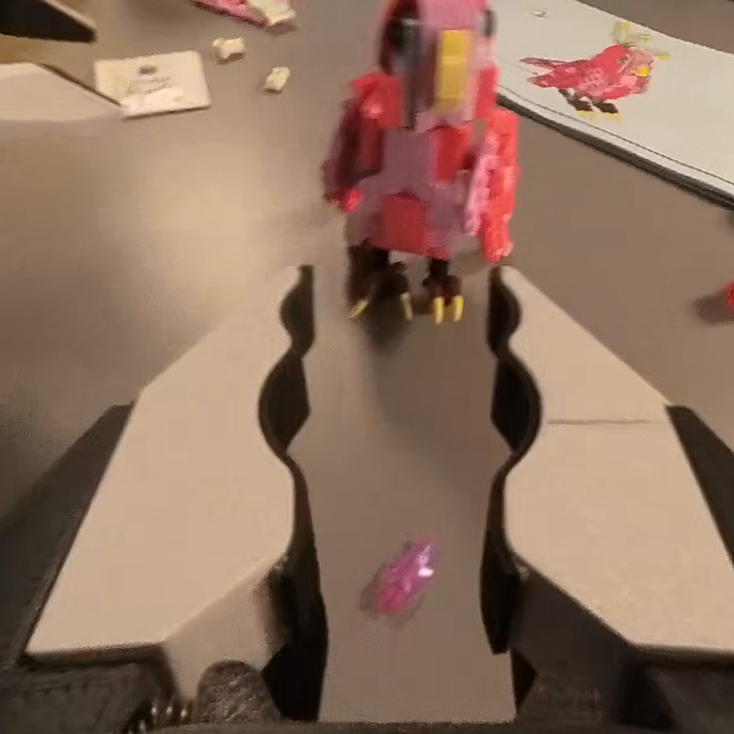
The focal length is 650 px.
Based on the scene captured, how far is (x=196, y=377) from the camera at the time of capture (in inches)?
4.01

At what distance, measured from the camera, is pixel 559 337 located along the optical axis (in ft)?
0.35

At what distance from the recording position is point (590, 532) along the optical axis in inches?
2.94

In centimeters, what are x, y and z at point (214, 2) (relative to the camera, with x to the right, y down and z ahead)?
(-9.2, -22.3, 38.7)

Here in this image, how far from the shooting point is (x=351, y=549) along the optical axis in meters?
0.22

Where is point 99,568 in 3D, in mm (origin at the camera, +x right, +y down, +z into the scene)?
(-29, 22, 74)

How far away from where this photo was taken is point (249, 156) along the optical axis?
322 millimetres

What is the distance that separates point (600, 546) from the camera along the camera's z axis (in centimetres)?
7.3

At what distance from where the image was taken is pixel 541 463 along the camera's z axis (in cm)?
8.4

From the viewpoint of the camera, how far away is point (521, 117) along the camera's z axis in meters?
0.34

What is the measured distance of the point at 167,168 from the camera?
315 millimetres
